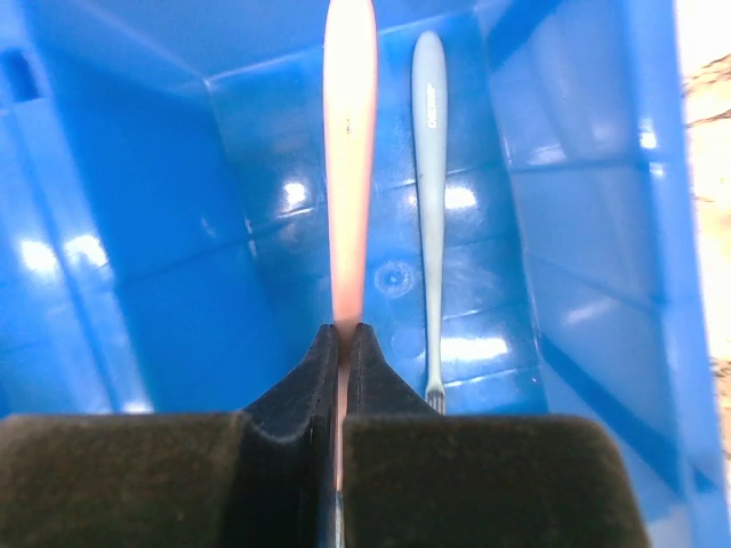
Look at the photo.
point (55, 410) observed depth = 234 mm
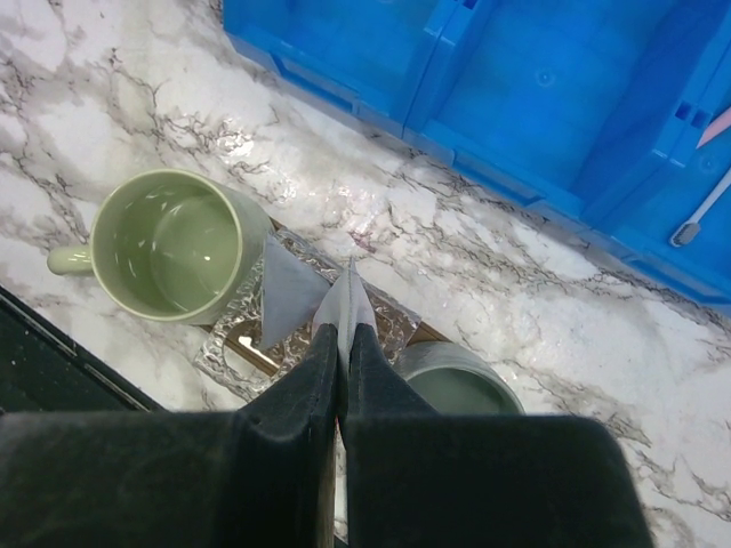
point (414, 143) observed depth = 344 mm
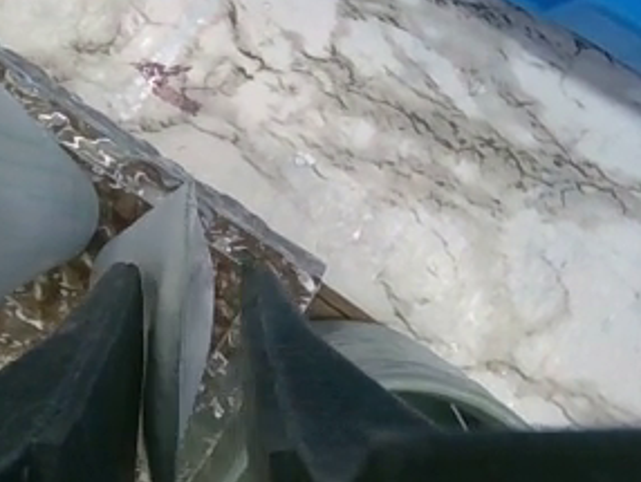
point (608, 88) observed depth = 334 mm
